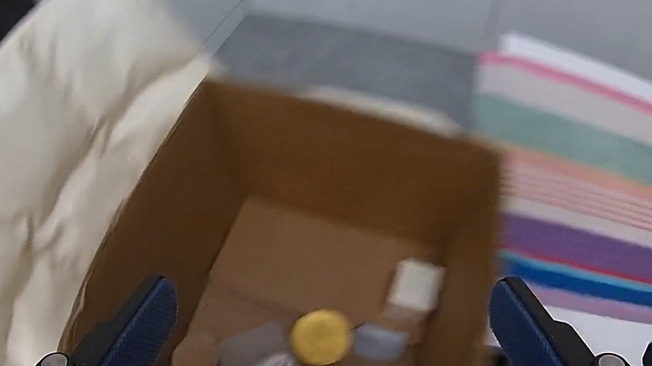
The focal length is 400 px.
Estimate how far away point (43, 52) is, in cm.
34.7
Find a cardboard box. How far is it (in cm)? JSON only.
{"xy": [334, 146], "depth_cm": 38.0}
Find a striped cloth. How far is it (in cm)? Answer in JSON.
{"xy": [620, 198], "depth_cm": 46.4}
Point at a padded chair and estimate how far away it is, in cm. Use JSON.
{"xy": [9, 173], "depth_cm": 31.8}
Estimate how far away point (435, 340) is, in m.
0.36
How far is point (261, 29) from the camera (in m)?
1.40
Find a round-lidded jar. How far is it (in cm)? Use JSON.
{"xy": [320, 337], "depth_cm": 36.7}
